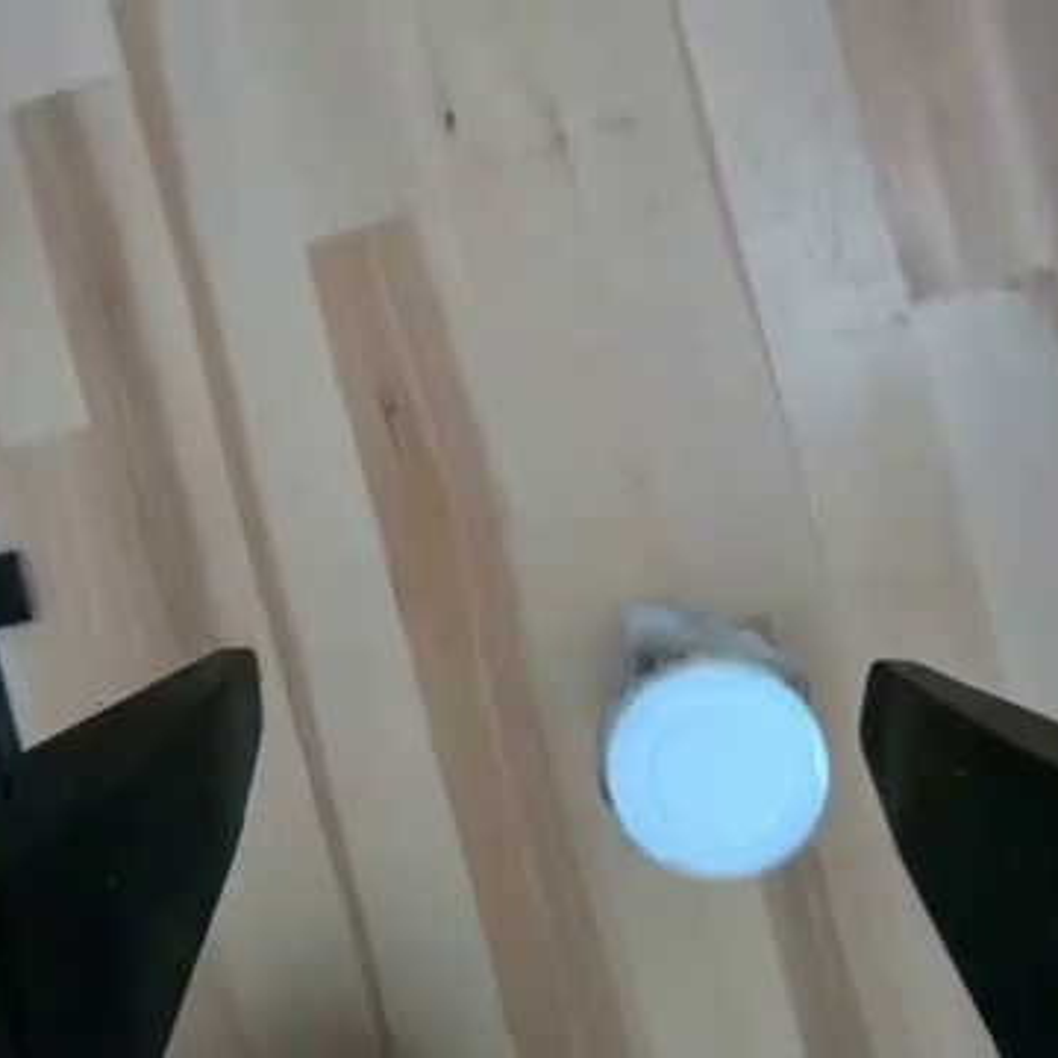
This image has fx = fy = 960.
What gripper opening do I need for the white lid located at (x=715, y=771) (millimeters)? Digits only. 43
